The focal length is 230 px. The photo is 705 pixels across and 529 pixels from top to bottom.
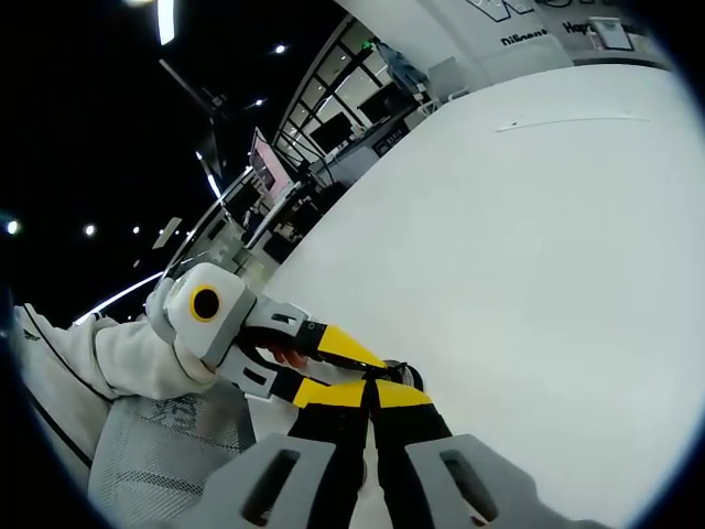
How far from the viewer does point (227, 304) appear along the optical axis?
0.16m

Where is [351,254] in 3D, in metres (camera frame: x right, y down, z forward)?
(-0.019, -0.024, 0.343)

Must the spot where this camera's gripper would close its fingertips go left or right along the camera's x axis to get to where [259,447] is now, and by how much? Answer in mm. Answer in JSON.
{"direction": "left", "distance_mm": 34}

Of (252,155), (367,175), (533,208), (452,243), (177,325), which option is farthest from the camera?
(252,155)

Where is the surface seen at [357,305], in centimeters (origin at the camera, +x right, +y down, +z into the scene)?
(-0.8, 3.8, 24.6)

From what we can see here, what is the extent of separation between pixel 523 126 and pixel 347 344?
0.40 metres

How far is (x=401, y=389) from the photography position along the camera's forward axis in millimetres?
91

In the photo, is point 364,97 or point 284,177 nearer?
point 284,177

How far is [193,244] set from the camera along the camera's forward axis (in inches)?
176.56

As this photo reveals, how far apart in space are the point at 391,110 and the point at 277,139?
3.74m

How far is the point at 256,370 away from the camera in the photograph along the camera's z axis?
148 mm

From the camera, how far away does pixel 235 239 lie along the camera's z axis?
4.85m

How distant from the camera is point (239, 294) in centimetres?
17.2

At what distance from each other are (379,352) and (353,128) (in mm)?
2513

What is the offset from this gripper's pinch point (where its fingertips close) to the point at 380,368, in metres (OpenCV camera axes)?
(0.006, 0.000, 0.011)

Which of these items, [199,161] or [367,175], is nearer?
[367,175]

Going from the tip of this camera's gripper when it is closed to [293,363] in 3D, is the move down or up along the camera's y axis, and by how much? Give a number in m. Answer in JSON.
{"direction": "down", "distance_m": 0.030}

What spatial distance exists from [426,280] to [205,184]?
5524 mm

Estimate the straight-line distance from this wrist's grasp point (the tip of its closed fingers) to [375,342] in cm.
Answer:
6.7

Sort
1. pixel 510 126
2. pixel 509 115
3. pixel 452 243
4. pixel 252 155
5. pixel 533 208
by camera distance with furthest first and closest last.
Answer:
pixel 252 155 > pixel 509 115 > pixel 510 126 > pixel 452 243 > pixel 533 208

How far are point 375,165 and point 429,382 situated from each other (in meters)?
0.68

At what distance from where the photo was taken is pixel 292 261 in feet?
1.82

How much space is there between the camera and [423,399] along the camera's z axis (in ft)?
0.26

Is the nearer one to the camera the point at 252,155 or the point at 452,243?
the point at 452,243

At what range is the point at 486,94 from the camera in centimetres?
54.3

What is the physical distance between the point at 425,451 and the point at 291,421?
0.619 feet

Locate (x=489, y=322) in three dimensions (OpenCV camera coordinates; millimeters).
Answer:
(81, 34, 133)
